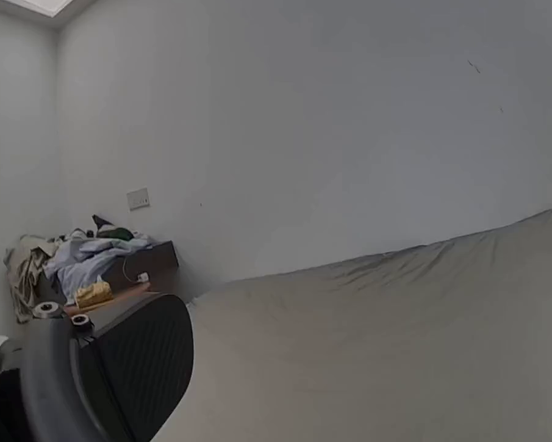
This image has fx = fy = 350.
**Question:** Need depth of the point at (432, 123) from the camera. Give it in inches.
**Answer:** Approx. 47.1in.

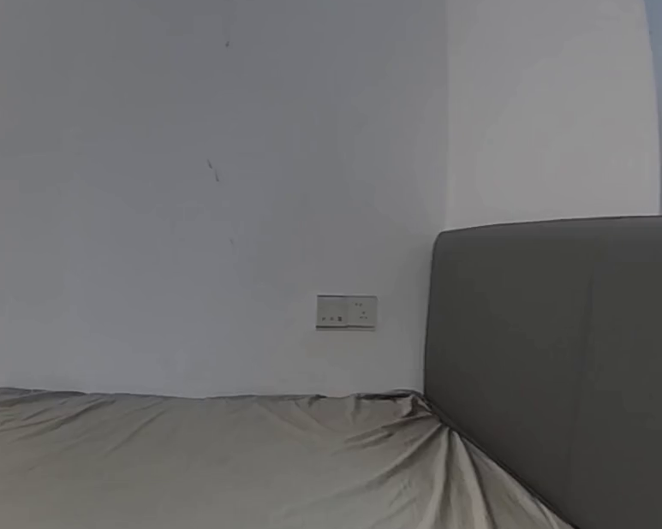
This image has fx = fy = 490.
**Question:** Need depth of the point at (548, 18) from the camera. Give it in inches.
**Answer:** Approx. 36.3in.

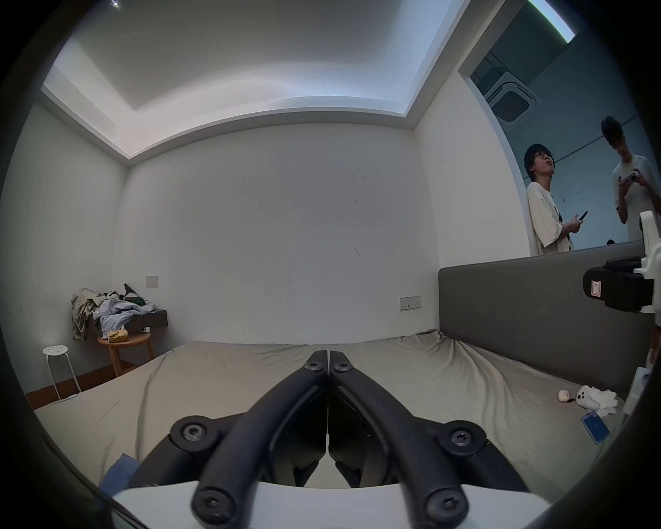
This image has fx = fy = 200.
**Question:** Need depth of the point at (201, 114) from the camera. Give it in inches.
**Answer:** Approx. 51.0in.

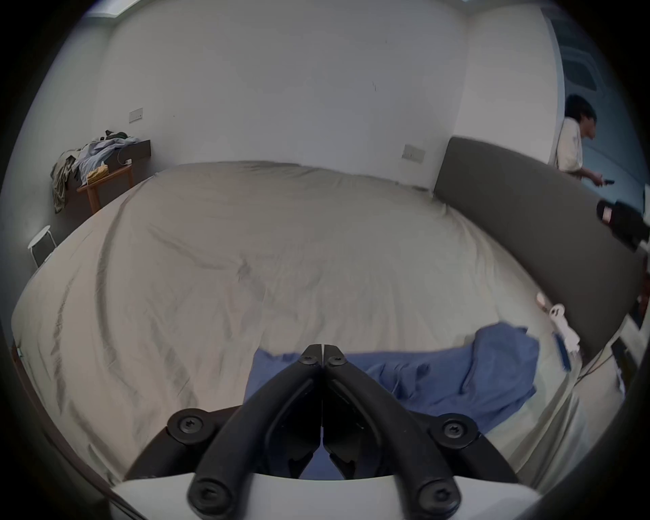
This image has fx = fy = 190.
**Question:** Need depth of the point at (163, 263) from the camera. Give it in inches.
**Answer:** Approx. 11.9in.

